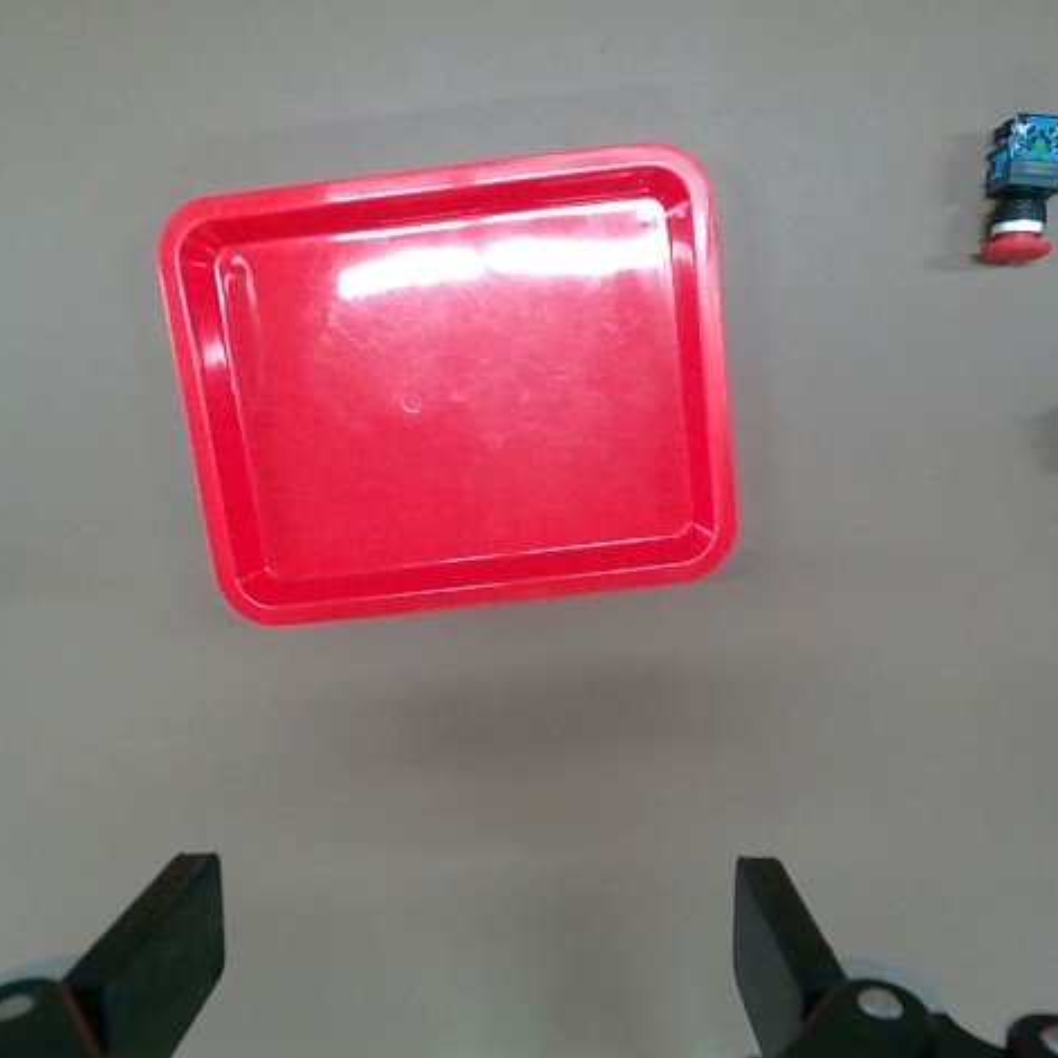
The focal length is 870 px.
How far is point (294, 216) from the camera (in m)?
0.52
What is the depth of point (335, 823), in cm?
61.3
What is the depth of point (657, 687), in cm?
59.3
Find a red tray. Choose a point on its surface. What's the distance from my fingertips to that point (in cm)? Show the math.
Where the fingertips would meet: pixel (481, 876), depth ≈ 16.4 cm
Red tray: pixel (456, 391), depth ≈ 55.6 cm
Forward = object depth − fingertip depth = 55.6 − 16.4 = 39.2 cm
Right of the fingertips ≈ -4.1 cm
Down from the fingertips ≈ -16.2 cm
Straight-line distance = √(forward² + right² + down²) = √(39.2² + (-4.1)² + (-16.2)²) = 42.6 cm
